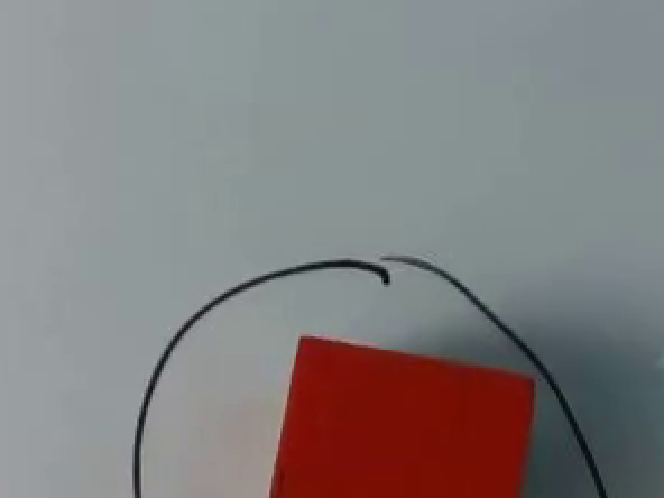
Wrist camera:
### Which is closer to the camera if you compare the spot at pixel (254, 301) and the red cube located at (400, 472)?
red cube located at (400, 472)

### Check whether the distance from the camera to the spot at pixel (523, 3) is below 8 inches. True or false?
false

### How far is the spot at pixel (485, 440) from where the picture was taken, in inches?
10.6

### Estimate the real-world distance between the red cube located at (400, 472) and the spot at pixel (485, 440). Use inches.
0.7

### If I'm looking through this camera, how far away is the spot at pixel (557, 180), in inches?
13.6

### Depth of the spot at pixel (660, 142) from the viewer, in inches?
13.7

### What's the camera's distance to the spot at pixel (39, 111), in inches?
13.9

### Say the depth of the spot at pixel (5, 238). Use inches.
13.5

